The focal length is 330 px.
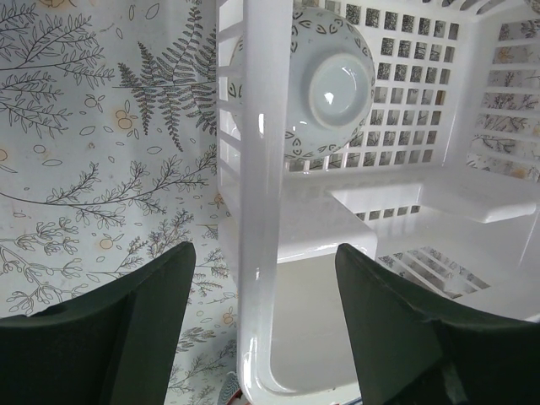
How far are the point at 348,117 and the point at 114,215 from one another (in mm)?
187

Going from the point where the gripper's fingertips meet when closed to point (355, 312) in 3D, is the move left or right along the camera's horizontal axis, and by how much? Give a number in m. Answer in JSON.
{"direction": "right", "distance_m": 0.034}

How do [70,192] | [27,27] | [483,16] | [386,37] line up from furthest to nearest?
[483,16]
[386,37]
[70,192]
[27,27]

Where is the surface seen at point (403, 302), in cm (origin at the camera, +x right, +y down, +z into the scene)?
(3.3, 2.3, 8.1)

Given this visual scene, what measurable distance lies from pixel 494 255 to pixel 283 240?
0.253m

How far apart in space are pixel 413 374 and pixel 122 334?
67 millimetres

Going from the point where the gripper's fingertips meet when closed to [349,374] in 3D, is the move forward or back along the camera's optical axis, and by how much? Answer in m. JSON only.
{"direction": "forward", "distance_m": 0.057}

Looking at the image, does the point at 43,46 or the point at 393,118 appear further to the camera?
the point at 393,118

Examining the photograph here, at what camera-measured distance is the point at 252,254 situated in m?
0.140

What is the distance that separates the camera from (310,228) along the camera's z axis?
224mm

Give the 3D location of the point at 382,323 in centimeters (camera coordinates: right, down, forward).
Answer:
(3.0, 3.2, 9.0)

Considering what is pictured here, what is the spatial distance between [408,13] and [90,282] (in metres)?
0.346

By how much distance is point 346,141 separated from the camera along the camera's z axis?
0.239 m

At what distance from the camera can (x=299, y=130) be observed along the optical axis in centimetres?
22.1

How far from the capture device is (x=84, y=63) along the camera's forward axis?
0.686ft

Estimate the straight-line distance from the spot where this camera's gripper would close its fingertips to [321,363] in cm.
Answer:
10.7

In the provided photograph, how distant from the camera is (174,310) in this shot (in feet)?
0.387

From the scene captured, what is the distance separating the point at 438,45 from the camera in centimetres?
30.3

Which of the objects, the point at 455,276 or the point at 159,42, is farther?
the point at 455,276

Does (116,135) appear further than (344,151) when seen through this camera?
No

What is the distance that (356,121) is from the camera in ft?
0.750

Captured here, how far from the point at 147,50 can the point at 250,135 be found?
6.06 inches

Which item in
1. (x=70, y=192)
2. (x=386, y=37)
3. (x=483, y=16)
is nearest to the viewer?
(x=70, y=192)

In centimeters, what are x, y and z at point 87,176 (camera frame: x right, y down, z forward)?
(-13.1, -2.2, 23.2)

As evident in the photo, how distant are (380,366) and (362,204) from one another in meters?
0.222

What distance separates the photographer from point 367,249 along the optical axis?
0.224 m

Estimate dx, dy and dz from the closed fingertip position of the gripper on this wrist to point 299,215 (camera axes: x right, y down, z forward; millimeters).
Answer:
(24, -13, 87)
